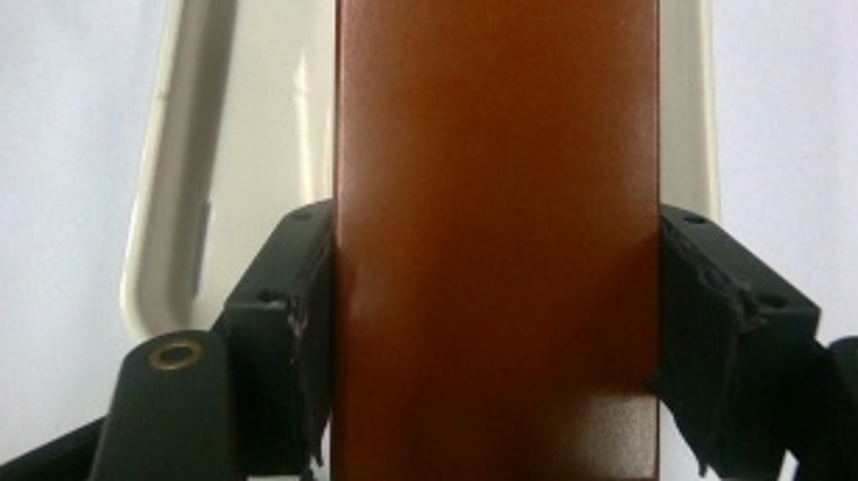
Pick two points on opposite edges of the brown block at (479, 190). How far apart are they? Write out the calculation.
Actual span ≈ 4.6 cm
Edges: (336, 190), (658, 190)
Span in the image = 658 - 336 = 322 px
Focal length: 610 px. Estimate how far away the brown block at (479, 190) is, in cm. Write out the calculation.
Depth = focal length · actual span / span in the image = 610 · 4.6 / 322 = 8.7 cm
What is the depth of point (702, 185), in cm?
23.4
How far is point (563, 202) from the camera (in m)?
0.09
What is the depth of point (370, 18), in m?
0.09
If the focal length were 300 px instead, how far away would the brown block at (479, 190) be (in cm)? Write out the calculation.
Depth = focal length · actual span / span in the image = 300 · 4.6 / 322 = 4.3 cm
